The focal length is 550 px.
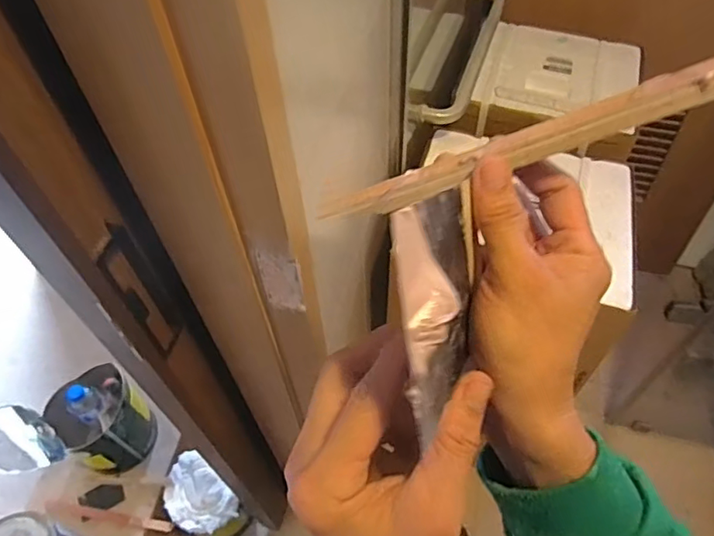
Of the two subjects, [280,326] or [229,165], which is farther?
[280,326]

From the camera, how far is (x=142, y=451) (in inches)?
50.81

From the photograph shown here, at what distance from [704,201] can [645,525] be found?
1754mm

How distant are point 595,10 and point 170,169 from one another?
53.31 inches

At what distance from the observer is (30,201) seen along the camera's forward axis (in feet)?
1.220

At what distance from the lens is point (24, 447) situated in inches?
41.78

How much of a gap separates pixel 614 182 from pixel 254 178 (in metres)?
0.749

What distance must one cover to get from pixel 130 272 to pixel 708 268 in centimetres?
190.8

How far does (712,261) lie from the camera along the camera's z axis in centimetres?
183.2

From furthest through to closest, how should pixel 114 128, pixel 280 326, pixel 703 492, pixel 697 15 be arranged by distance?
pixel 703 492
pixel 697 15
pixel 280 326
pixel 114 128

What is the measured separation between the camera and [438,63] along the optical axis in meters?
1.139

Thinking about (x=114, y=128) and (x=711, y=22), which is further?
(x=711, y=22)

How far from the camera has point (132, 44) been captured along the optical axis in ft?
1.028

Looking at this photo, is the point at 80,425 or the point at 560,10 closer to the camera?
the point at 80,425

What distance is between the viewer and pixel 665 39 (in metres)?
1.381

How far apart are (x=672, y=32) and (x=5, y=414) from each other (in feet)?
5.835

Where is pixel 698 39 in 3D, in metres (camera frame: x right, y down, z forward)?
(0.886, -0.597, 1.359)

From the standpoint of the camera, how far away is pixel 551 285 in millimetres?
252

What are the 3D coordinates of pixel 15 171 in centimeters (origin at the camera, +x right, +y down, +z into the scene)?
(-22.1, -6.4, 35.2)

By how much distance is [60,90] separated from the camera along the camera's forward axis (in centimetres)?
39.1

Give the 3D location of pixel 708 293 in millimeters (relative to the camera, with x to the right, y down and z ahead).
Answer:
(1145, 76, 1778)

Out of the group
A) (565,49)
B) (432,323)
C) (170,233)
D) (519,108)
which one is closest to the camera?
(432,323)

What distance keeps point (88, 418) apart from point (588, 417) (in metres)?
1.303
